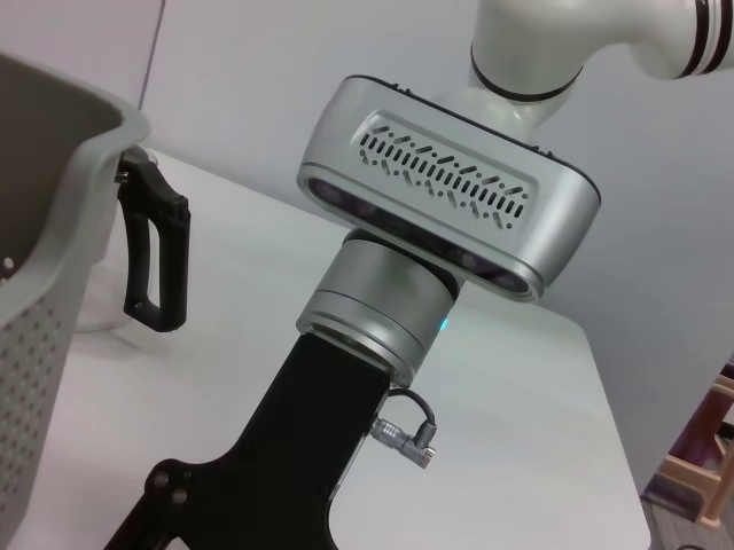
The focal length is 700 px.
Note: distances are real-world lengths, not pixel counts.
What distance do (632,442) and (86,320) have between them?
0.717m

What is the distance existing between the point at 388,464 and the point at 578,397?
26.4cm

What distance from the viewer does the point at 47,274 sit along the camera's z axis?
208 mm

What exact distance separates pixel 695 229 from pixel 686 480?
1368 mm

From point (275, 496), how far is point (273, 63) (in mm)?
627

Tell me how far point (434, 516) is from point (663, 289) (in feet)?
1.751

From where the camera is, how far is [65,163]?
281 millimetres

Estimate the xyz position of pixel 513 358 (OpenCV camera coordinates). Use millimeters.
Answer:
(146, 75, 664)

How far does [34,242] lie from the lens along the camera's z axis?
29.6 cm

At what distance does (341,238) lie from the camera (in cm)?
79.3

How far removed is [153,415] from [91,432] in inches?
1.53

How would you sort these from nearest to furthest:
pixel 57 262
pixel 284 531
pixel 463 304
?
1. pixel 57 262
2. pixel 284 531
3. pixel 463 304

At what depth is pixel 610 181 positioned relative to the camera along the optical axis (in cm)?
79.1

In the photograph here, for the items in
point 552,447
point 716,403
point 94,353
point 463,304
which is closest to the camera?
point 94,353

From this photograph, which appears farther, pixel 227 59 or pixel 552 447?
pixel 227 59

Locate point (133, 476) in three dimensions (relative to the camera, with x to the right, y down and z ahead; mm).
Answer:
(-116, 101, 362)

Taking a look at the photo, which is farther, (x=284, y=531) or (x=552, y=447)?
(x=552, y=447)

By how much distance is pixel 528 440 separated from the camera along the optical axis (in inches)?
21.14

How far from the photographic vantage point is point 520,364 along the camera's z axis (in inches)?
25.88

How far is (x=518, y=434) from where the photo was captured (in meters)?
0.539

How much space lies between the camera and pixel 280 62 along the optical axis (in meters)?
0.793

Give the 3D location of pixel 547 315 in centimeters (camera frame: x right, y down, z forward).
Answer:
(21.5, 4.2, 80.3)

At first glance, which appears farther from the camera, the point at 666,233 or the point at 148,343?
the point at 666,233
